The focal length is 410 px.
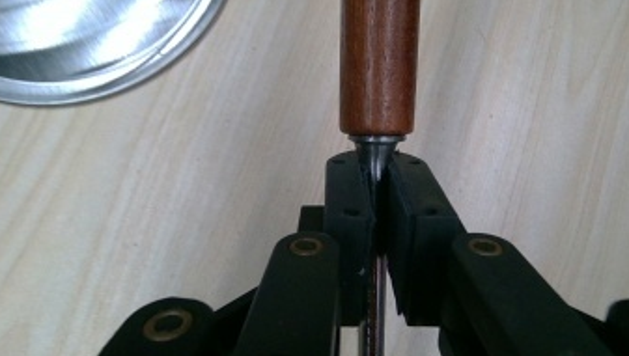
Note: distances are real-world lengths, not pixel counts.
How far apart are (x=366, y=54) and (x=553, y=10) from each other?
0.443 ft

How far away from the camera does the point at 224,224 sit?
0.159 m

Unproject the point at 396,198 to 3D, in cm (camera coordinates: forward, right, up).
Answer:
(8.9, 1.8, -0.5)

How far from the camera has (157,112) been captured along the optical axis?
169 mm

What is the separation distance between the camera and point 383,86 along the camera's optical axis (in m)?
0.091

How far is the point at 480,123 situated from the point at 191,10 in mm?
130

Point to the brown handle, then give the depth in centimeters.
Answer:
[379,47], 8.9 centimeters

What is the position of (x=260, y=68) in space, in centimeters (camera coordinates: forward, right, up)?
(17.2, -2.2, 4.6)

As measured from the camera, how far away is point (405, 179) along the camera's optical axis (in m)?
0.092

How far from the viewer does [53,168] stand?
0.165m

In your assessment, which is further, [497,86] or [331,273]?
[497,86]

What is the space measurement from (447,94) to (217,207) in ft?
0.345

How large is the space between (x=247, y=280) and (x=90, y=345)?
0.199 ft

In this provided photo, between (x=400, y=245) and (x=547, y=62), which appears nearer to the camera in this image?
(x=400, y=245)

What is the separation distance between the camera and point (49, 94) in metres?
0.169

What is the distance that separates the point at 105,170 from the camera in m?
0.164

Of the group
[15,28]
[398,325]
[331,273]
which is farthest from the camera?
[15,28]

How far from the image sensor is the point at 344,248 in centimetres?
8.1
